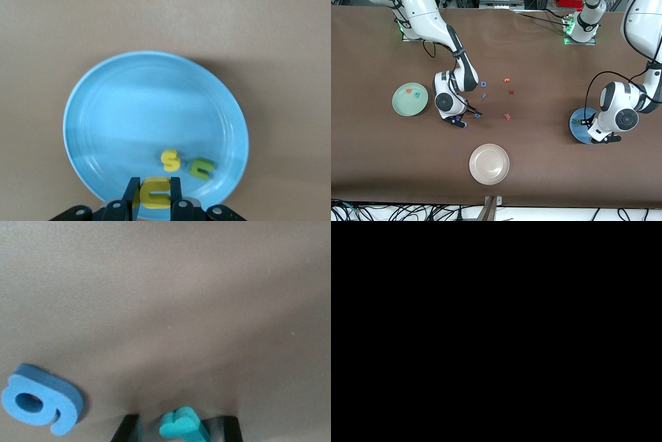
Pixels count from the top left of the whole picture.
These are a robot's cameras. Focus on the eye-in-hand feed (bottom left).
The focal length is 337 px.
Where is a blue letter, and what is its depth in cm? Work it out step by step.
Position in the image: (43, 398)
Opposite edges: (7, 384), (79, 417)
Apparent size = sqrt((79 - 7)**2 + (417 - 384)**2) = 79 px
Real size ~ 3.2 cm
Distance from the camera = focal length * real size / apparent size = 337 * 3.2 / 79 = 13.7 cm
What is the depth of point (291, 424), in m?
0.157
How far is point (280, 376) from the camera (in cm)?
14.6
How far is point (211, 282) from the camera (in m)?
0.129
